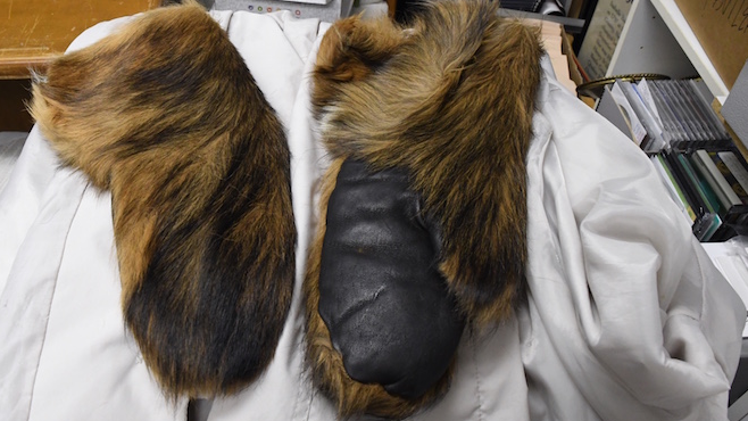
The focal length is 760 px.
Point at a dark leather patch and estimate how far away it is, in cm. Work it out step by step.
Position in the image: (384, 285)
Edge pixels: (359, 162), (412, 398)
Span in pixels = sqrt((412 - 359)^2 + (398 - 162)^2) = 242 px
Real span: about 16.9 cm
Depth = focal length * real span / span in pixels = 760 * 16.9 / 242 = 53.1 cm
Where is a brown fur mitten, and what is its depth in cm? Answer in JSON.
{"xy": [437, 191], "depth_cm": 55.4}
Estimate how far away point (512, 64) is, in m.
0.63
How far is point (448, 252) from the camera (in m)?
0.54
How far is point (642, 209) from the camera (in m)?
0.55
